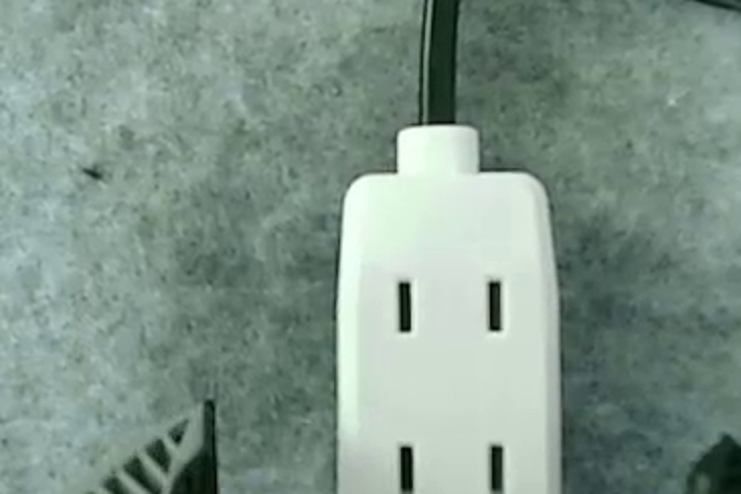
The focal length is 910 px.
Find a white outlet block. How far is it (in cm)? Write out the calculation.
Position in the image: (450, 353)
Edge pixels: (339, 331), (557, 331)
Apparent size = 557 - 339 = 218 px
Real size ≈ 2.7 cm
Depth = focal length * real size / apparent size = 910 * 2.7 / 218 = 11.3 cm
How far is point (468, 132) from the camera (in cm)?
12.0
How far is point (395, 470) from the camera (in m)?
0.11
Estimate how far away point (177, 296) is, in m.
0.14
